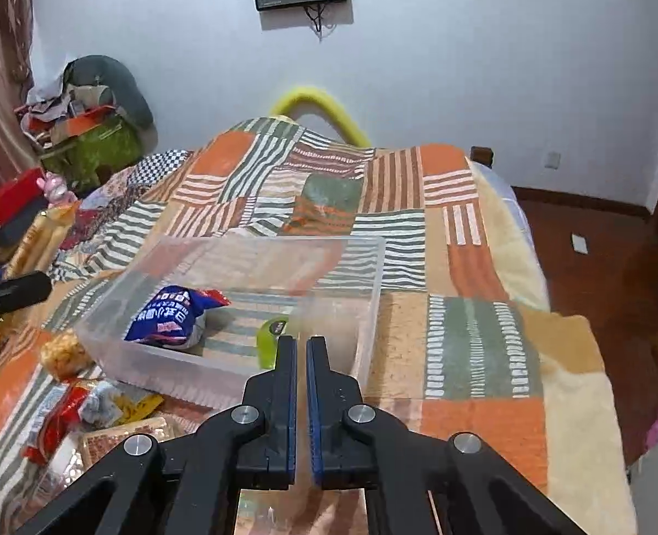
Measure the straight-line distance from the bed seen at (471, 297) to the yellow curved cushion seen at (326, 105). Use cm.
136.1
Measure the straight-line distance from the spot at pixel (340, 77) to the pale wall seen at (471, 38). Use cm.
63.3
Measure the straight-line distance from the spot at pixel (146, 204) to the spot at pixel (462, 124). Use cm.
138.9
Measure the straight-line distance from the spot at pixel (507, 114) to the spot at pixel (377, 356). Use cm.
155.3
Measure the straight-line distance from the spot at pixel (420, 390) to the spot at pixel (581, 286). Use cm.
127.0
